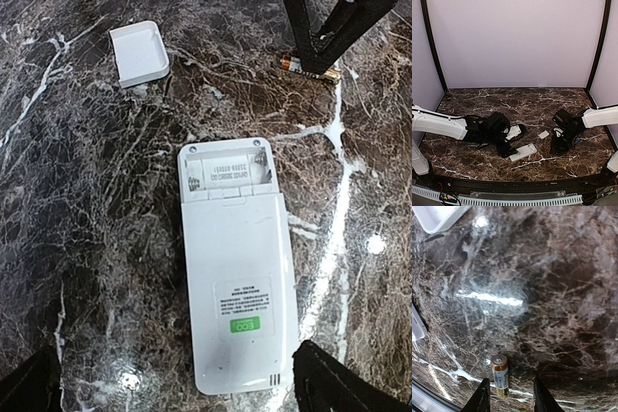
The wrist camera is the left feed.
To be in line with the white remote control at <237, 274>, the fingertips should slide 3 cm to the right.
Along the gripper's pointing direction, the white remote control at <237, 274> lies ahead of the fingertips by 5 cm.
